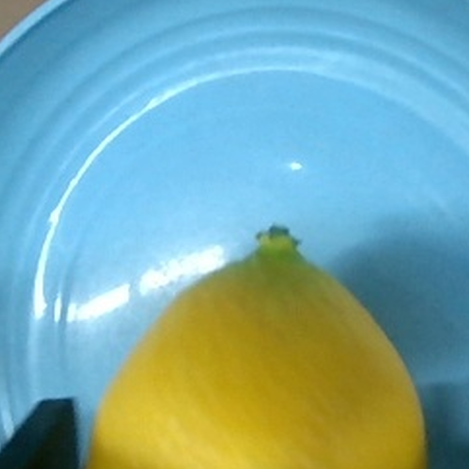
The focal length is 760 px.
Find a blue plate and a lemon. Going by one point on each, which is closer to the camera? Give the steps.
Blue plate: pixel (285, 96), depth ~ 18.8 cm
Lemon: pixel (253, 431), depth ~ 11.5 cm
Compare the depths: 11.5 < 18.8
Closer to the camera: lemon
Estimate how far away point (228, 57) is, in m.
0.192
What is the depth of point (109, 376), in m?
0.199
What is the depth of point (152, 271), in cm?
19.8
